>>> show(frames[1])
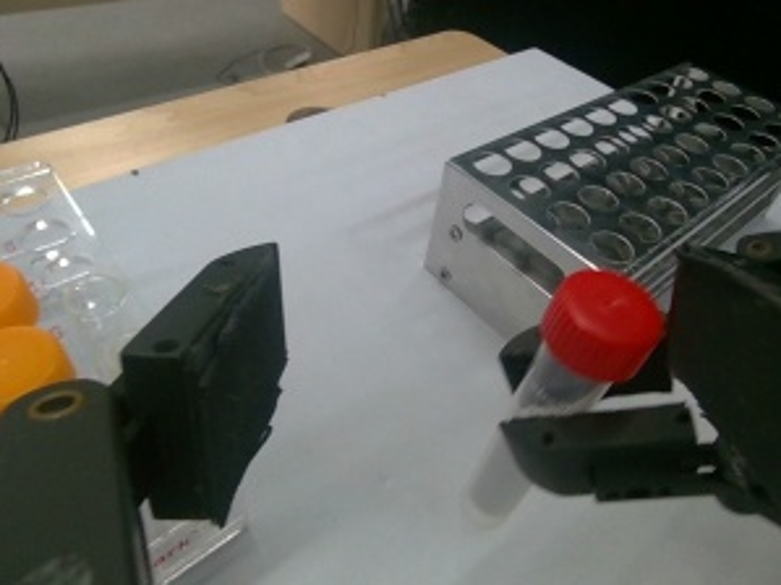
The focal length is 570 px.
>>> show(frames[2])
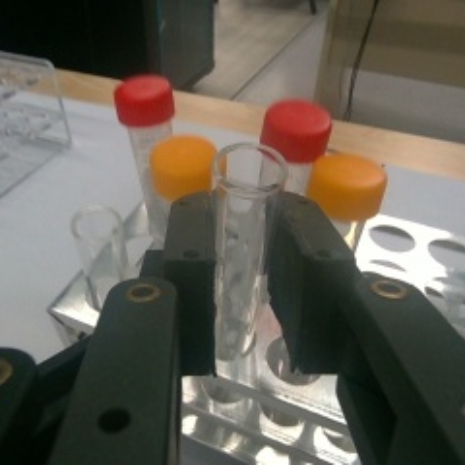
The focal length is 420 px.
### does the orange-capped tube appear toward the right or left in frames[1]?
left

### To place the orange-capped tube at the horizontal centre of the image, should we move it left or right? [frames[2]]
left

